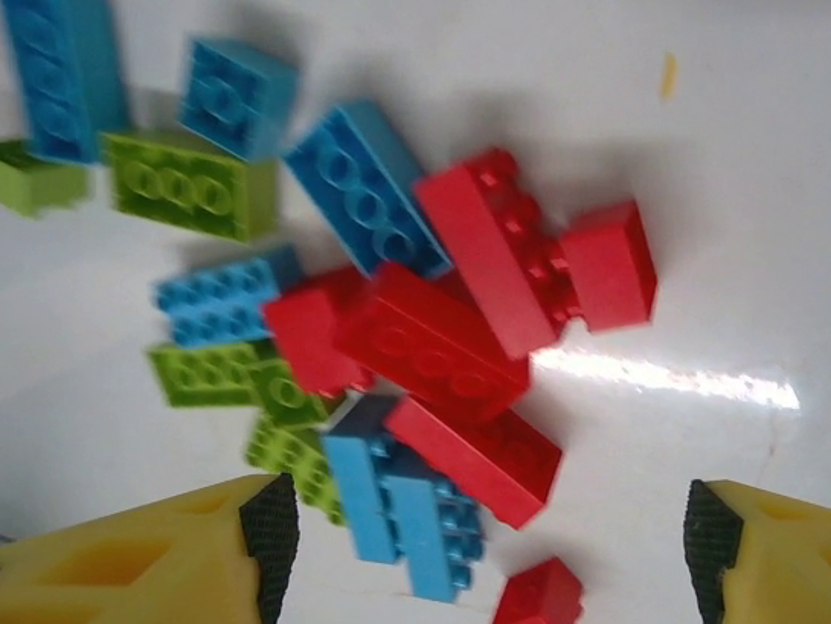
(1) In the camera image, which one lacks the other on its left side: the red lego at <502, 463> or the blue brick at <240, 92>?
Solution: The blue brick
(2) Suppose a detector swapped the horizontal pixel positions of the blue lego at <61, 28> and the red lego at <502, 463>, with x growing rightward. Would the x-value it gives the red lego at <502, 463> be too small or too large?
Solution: Too small
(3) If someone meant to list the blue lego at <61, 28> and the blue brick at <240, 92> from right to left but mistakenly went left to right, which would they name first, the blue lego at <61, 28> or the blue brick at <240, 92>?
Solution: The blue lego
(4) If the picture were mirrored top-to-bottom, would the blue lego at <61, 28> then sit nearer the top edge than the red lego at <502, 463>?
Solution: No
